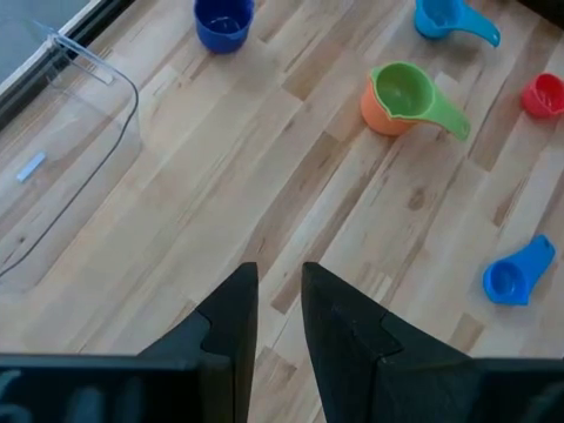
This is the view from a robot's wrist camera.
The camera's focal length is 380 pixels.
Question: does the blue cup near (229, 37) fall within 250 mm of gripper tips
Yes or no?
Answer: no

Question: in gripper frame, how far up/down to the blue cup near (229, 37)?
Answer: up 103 mm

